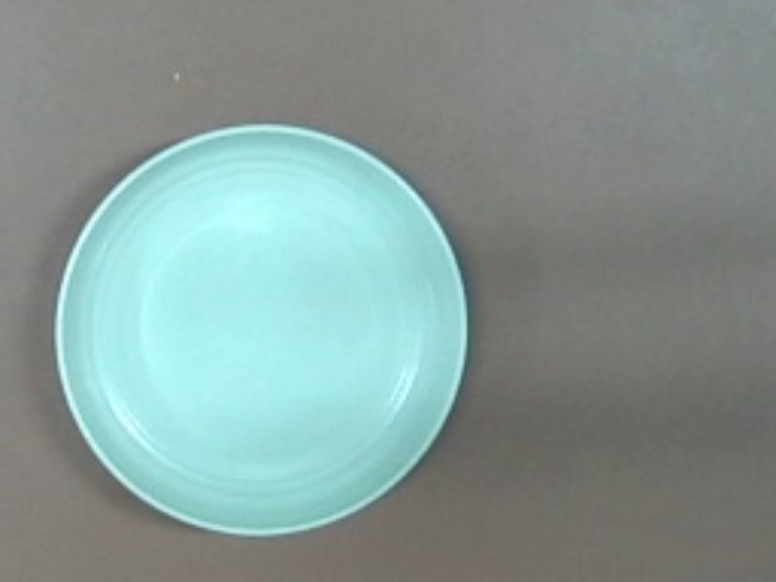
the pale green plate physical width:
0.183 meters
the pale green plate distance from lens:
0.536 meters
